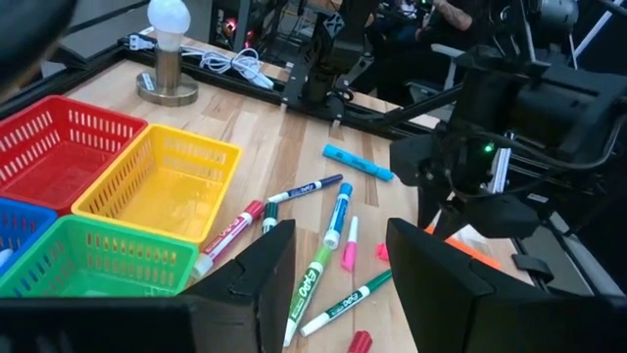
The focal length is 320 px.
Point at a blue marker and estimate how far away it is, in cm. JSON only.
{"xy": [331, 152], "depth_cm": 52.9}
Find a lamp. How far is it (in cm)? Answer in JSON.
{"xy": [167, 87], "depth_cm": 52.2}
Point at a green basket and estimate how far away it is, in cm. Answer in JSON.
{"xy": [92, 258], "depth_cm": 27.7}
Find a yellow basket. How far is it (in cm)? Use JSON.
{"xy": [158, 192], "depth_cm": 37.6}
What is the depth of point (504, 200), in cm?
29.9
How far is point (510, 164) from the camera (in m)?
0.68
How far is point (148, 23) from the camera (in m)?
2.91
